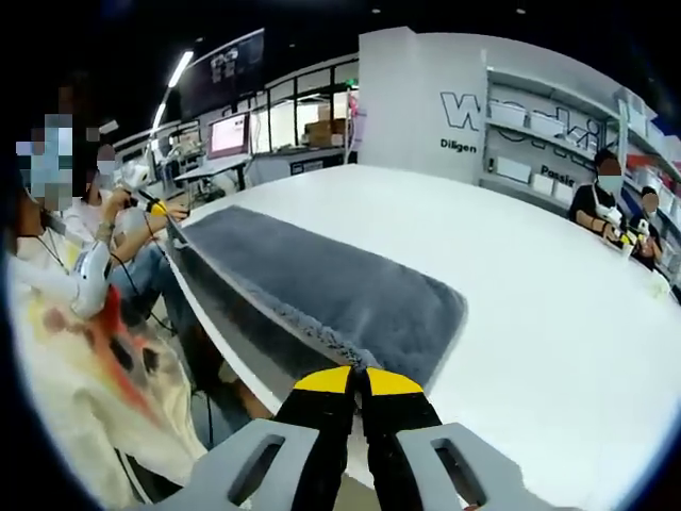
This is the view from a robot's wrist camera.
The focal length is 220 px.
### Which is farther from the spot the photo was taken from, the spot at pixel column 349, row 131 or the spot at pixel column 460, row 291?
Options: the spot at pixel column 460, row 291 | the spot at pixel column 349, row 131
the spot at pixel column 349, row 131

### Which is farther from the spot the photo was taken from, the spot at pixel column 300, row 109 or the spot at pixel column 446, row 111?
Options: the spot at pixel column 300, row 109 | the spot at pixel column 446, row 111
the spot at pixel column 300, row 109

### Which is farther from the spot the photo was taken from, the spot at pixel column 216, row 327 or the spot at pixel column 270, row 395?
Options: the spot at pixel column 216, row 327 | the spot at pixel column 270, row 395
the spot at pixel column 216, row 327

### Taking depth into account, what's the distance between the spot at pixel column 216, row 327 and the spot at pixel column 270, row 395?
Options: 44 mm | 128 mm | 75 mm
128 mm

